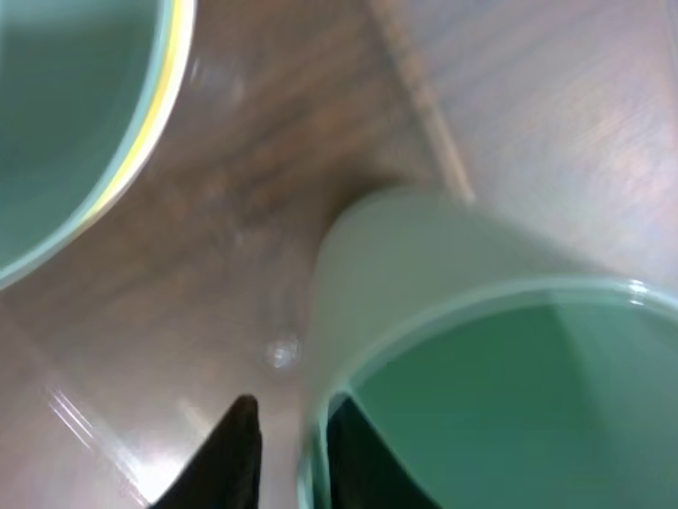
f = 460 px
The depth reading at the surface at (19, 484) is 0.171 meters.
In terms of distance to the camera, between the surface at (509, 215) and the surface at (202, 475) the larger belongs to the surface at (509, 215).
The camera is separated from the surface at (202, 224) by 0.149 meters.
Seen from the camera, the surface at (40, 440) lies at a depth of 0.166 meters.
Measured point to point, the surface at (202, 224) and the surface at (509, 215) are 0.105 meters apart.
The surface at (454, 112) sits 0.150 meters from the camera.
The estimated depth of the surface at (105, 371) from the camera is 0.161 meters.
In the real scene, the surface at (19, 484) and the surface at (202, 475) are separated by 0.166 meters, point to point.
